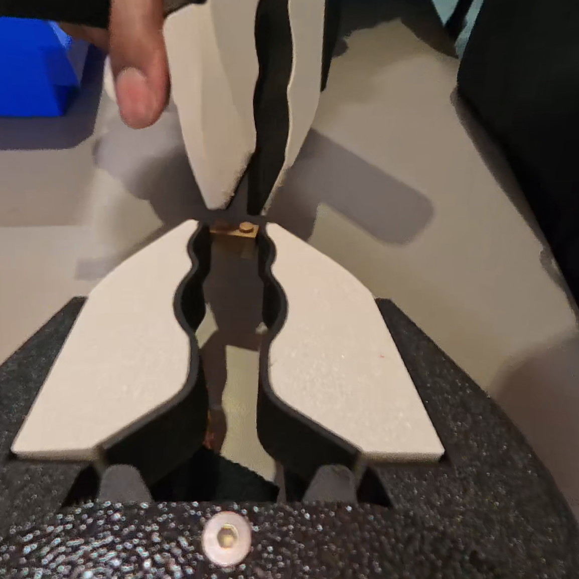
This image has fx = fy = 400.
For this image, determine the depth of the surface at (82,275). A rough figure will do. Roughly 19 cm from the viewpoint.
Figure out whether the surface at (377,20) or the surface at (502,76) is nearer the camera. Closer: the surface at (502,76)
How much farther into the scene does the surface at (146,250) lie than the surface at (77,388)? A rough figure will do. The surface at (146,250) is 4 cm farther back.
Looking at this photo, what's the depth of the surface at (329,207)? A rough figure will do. Depth: 24 cm.
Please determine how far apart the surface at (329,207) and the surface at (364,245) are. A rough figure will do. Around 3 cm.
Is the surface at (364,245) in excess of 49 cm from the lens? No.
